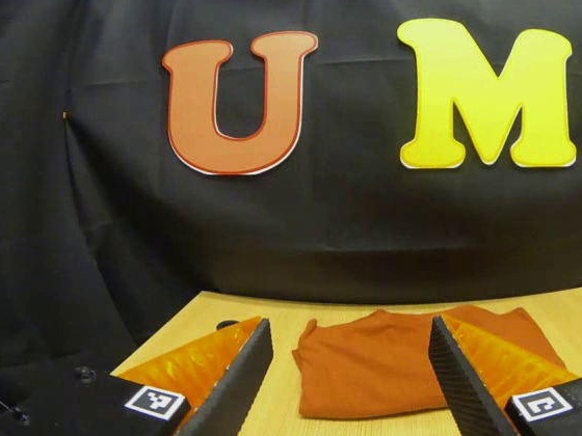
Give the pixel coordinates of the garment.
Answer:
(374,366)

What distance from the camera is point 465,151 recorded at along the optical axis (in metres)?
0.479

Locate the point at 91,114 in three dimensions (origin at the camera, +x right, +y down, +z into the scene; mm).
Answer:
(-451, -235, 603)

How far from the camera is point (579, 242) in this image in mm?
489

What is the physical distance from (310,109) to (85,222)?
1.943 feet

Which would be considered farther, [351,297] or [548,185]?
[351,297]

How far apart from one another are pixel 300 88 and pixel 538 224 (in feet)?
1.709

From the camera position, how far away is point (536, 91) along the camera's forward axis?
41.7cm

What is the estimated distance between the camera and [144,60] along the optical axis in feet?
1.918

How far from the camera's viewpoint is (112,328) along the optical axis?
0.720 meters

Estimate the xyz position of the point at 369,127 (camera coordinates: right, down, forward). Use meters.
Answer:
(0.125, -0.169, 0.511)

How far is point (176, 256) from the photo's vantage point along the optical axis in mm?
736

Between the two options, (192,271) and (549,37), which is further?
(192,271)

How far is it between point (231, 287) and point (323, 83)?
20.61 inches

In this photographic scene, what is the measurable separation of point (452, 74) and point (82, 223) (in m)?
0.848

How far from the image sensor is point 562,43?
14.84 inches

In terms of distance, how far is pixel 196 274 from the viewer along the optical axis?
750mm
